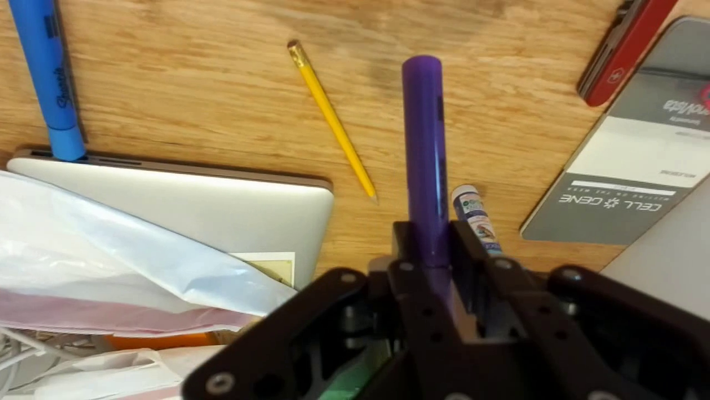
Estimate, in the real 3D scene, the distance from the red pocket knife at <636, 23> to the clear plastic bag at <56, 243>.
Estimated: 16.3 inches.

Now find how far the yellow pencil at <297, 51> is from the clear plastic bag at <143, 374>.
Roughly 13.1 inches in a straight line.

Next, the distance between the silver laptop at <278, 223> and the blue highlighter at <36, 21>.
Around 7.5 inches, point to point.

